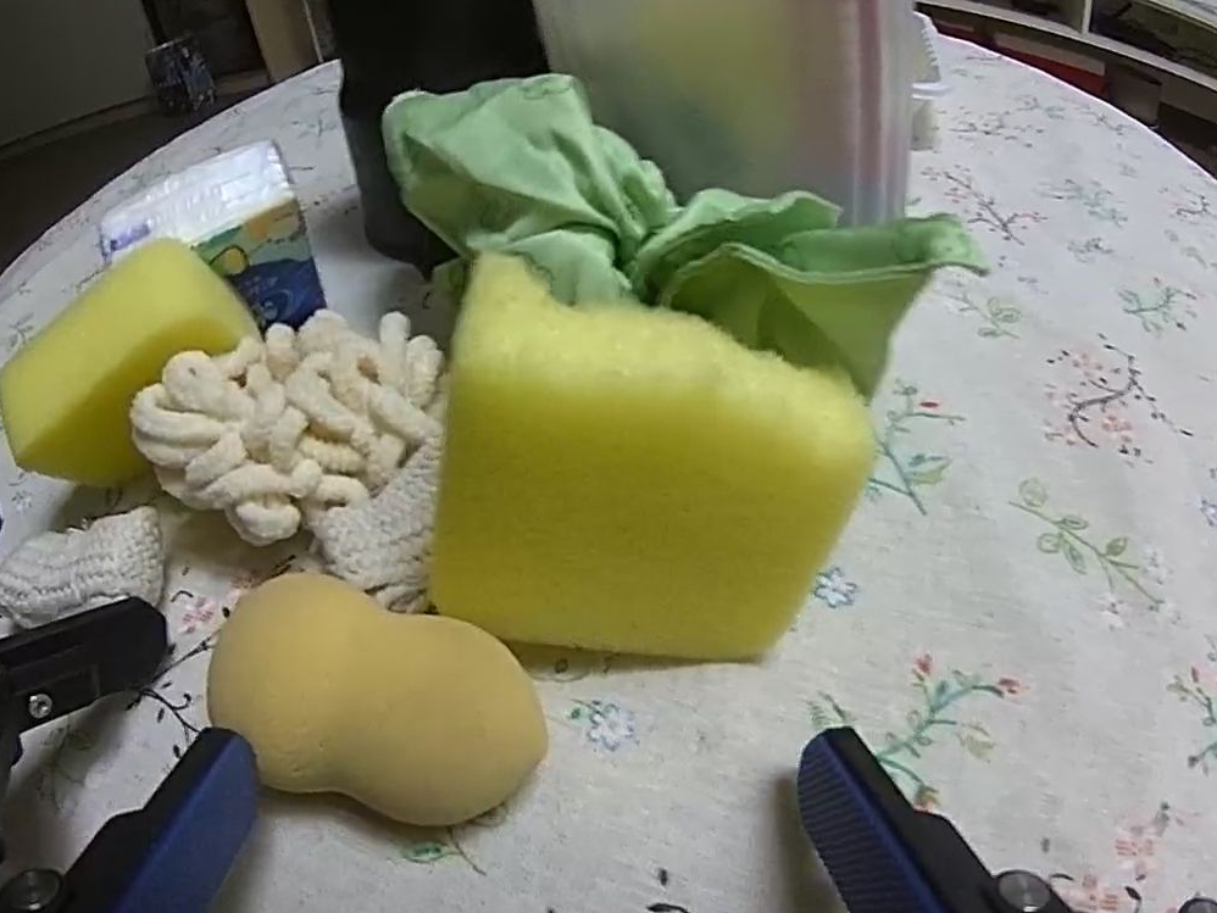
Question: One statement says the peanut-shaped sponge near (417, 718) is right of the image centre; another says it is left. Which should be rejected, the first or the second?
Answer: The first.

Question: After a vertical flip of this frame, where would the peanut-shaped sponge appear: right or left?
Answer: Left.

